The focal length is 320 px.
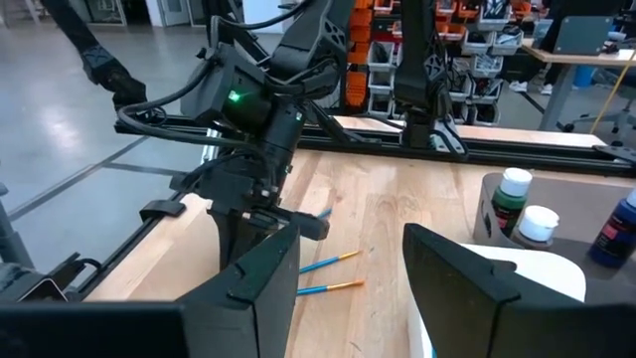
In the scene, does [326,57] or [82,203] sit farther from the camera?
[82,203]

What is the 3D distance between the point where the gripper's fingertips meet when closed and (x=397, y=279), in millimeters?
278

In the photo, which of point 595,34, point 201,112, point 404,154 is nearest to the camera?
point 201,112

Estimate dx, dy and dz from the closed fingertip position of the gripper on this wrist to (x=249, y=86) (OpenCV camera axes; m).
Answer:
(-0.075, -0.105, 0.187)

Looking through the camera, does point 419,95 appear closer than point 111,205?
Yes

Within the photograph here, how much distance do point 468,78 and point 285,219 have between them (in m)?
2.06

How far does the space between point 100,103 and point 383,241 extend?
382.3 centimetres

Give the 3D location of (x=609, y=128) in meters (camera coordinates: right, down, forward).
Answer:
(2.513, -0.446, 2.747)

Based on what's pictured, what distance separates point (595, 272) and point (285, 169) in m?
0.37

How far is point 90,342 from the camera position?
0.04 m

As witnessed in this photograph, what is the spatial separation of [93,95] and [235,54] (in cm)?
410.9

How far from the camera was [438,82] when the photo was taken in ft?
1.72

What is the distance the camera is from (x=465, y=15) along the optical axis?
1848 millimetres

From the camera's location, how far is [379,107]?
228.1 cm

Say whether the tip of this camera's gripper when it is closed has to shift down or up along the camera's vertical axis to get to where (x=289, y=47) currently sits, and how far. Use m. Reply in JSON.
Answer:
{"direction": "up", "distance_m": 0.162}

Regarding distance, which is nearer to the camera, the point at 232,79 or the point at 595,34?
the point at 232,79

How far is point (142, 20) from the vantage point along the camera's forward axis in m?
5.58

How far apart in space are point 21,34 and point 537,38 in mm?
6424

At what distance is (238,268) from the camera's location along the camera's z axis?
7.2cm

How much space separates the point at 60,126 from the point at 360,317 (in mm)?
3459

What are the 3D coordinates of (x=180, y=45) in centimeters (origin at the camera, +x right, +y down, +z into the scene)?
(-214.2, -207.7, 490.0)

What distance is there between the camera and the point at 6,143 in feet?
8.26

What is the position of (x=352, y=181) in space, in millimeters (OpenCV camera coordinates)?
(54, 2, 532)

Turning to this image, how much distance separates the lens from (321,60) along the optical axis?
1.095ft

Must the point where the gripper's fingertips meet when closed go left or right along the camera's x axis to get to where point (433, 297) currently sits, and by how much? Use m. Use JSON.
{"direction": "right", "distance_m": 0.019}

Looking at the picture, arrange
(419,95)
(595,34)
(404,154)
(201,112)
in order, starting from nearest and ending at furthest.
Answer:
(201,112), (419,95), (404,154), (595,34)

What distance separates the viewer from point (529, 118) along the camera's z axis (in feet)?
9.07
